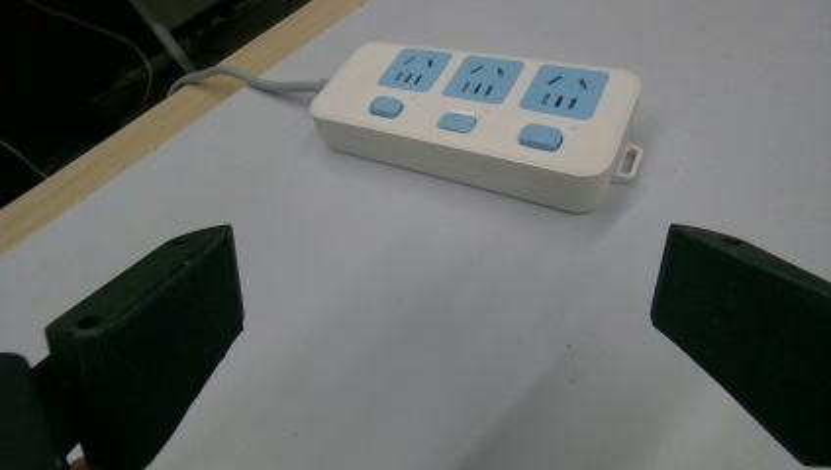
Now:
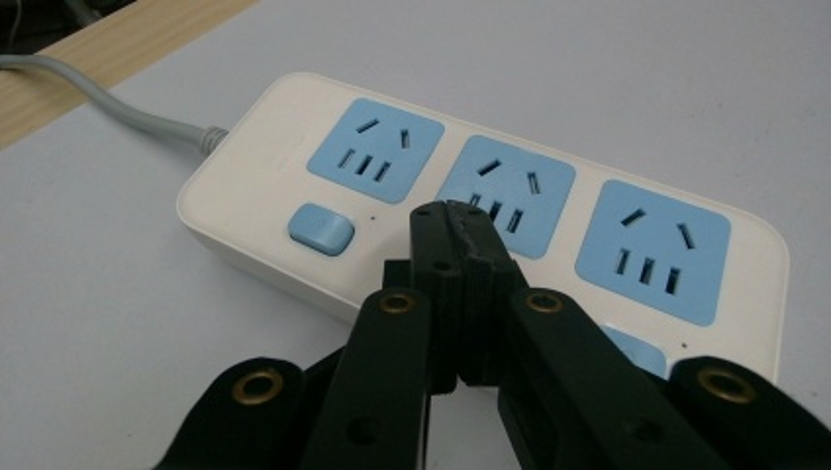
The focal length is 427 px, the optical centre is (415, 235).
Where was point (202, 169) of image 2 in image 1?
[322, 92]
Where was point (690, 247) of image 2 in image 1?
[585, 88]
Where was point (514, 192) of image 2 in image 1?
[489, 78]
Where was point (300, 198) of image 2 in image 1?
[374, 96]
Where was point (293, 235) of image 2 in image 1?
[371, 111]
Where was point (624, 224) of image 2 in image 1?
[549, 83]
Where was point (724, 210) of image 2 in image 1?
[606, 70]
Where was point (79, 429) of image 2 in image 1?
[264, 228]
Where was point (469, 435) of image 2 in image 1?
[471, 209]
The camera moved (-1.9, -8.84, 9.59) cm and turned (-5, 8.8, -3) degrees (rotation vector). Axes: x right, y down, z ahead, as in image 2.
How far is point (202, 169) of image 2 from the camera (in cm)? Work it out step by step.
Same point in image 1: (322, 92)
Lens distortion: small
Corrected for the turn = (322, 92) rotated by (5, -8.8, 3) degrees = (255, 34)
Shift in y = 34 - 169 = -135 px
Pixels from centre = 34 - 235 = -201 px
Depth = (focal length × move down - pixels from centre × move ahead) / shift = (427 × (-8.84) - (-201) × 9.59) / (-135) = (-3774.68 - (-1927.59)) / (-135) = -1847.09 / (-135) = 13.7 cm
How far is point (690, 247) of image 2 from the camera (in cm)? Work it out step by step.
Same point in image 1: (585, 88)
Lens distortion: small
Corrected for the turn = (585, 88) rotated by (5, -8.8, 3) degrees = (525, 61)
Shift in y = 61 - 247 = -186 px
Pixels from centre = 61 - 235 = -174 px
Depth = (focal length × move down - pixels from centre × move ahead) / shift = (427 × (-8.84) - (-174) × 9.59) / (-186) = (-3774.68 - (-1668.66)) / (-186) = -2106.02 / (-186) = 11.3 cm
